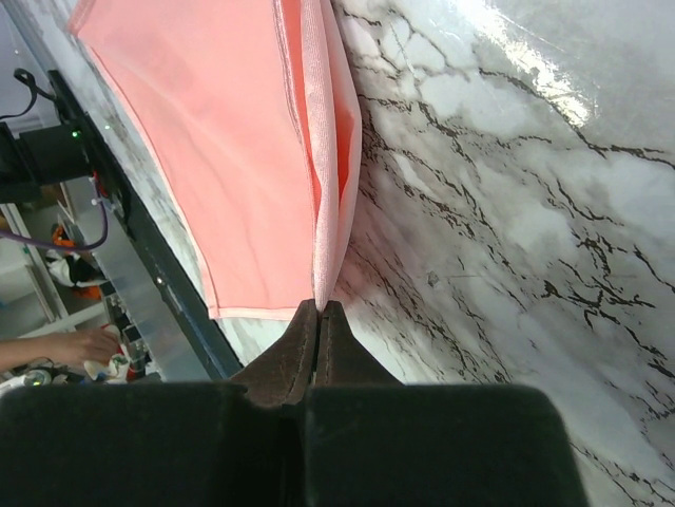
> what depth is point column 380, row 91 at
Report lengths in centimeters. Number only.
13.5
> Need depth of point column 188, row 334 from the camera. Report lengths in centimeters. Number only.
50.1
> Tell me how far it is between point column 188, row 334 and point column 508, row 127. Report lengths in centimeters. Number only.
47.3
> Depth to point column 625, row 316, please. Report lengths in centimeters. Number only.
10.3
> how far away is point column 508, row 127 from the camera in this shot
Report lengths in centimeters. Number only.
10.7
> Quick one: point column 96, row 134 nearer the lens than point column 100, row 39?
no
